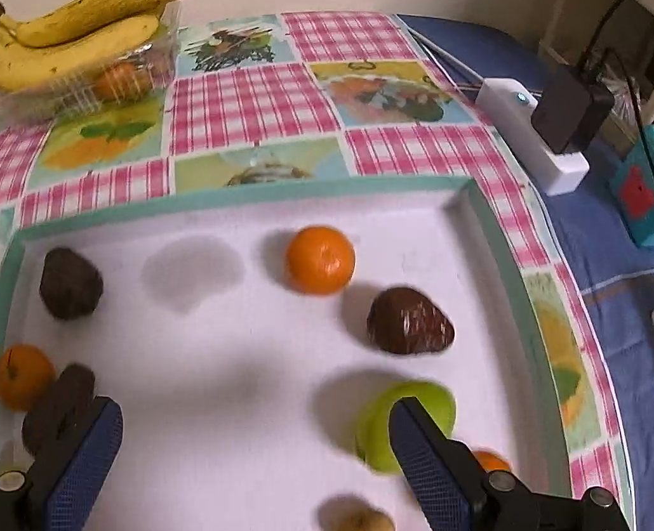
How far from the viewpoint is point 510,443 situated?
17.6cm

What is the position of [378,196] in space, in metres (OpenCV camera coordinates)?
(0.032, -0.041, 0.230)

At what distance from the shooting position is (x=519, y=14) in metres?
0.436

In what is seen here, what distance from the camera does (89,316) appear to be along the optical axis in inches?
7.40

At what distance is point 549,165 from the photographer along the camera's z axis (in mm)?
264

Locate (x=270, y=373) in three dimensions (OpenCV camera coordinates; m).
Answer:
(-0.027, 0.053, 0.184)

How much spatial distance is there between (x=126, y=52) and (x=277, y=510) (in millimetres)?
332

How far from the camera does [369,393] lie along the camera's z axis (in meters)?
0.184

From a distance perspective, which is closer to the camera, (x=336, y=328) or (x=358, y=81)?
(x=336, y=328)

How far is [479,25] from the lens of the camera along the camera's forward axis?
1.458 ft

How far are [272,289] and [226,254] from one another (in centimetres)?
3.5

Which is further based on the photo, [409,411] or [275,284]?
[275,284]

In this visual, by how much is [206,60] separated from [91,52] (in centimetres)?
12.0

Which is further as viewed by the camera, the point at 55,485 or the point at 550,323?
the point at 550,323

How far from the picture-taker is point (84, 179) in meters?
0.234

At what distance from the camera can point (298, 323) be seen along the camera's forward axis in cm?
19.9

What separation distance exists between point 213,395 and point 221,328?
3.5 cm

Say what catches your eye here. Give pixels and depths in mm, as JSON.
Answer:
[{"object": "tray", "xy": [509, 271], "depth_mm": 202}]
